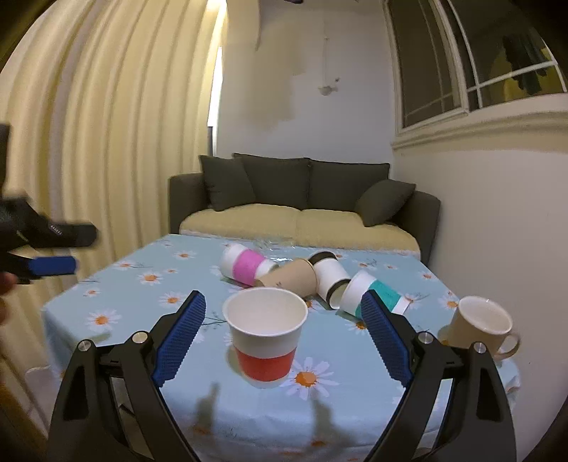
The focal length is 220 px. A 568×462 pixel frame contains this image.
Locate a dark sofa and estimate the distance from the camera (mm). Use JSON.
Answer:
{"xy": [302, 199], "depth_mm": 1357}

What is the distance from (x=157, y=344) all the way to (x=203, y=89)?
1987 mm

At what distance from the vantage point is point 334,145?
56.89 inches

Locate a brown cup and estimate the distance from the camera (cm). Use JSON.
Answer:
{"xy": [289, 277], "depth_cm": 32.5}

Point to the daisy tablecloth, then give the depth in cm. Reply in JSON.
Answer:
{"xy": [142, 284], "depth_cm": 34.8}

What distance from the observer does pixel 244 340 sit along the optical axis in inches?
6.30

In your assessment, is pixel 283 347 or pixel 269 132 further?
pixel 269 132

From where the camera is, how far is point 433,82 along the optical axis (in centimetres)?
69.5

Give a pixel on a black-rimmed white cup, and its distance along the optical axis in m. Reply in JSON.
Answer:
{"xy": [330, 275], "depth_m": 0.332}

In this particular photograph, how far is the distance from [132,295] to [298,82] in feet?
5.504

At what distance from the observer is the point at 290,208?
1301 mm

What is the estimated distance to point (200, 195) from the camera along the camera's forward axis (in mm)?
1085

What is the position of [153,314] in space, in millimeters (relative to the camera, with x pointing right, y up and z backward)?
(-194, -112, -277)

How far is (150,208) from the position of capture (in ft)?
3.463

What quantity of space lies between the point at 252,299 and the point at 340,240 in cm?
74.4

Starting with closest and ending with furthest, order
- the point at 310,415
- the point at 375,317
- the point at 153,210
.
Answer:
1. the point at 375,317
2. the point at 310,415
3. the point at 153,210

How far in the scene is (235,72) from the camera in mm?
1395

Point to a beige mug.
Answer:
[479,329]

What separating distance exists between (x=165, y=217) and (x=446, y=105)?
5.417ft

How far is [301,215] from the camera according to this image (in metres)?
1.171

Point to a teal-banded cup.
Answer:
[386,295]

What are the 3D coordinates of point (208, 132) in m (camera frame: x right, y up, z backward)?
(-0.615, 0.916, -1.630)

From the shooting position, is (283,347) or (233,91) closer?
(283,347)
